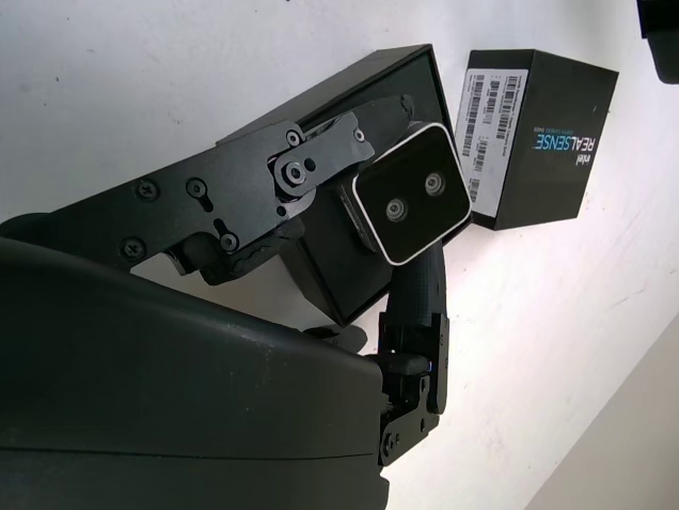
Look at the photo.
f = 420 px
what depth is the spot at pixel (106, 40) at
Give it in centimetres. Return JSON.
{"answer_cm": 13.4}
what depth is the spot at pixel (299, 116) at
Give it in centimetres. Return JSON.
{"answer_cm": 14.8}
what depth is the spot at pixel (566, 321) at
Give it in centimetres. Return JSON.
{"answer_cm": 40.6}
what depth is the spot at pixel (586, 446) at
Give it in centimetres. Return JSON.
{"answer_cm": 54.6}
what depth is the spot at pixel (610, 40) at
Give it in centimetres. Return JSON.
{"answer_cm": 29.5}
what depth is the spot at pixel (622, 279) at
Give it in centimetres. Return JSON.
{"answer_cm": 45.7}
